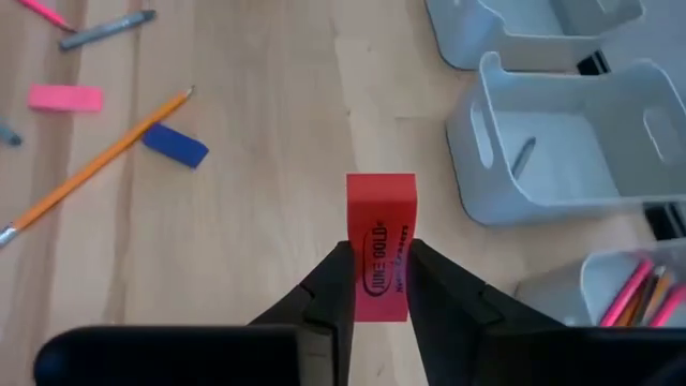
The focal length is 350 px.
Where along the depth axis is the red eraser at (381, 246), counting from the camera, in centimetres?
approx. 10.2 centimetres
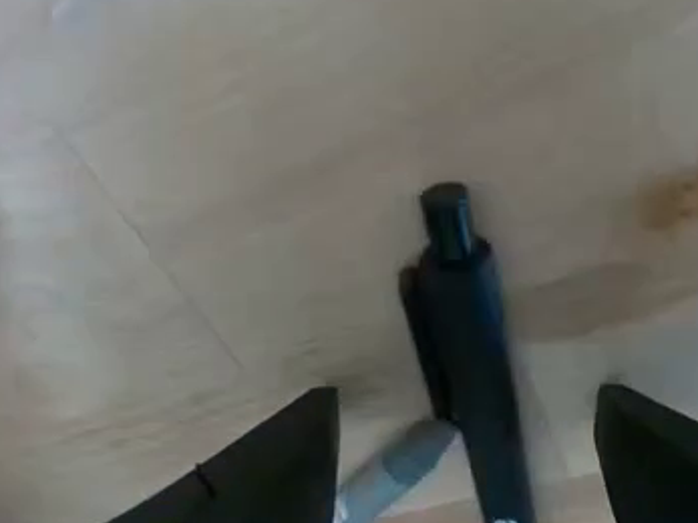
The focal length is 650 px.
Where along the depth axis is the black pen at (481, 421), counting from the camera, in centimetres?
approx. 10.3 centimetres
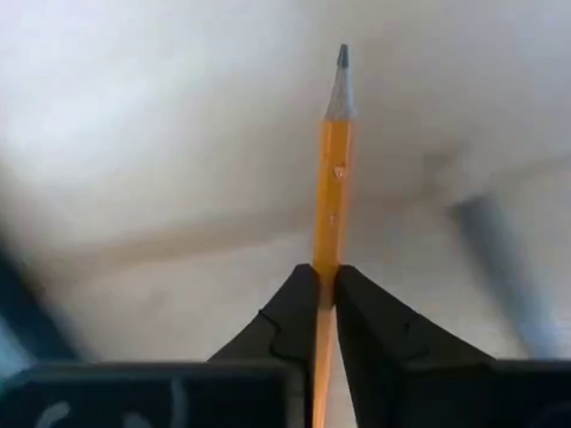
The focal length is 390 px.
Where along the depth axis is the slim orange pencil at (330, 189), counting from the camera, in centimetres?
approx. 9.3 centimetres
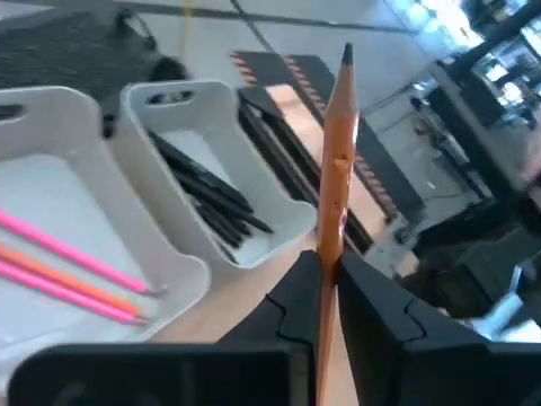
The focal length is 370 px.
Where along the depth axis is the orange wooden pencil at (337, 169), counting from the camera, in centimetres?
approx. 9.2 centimetres
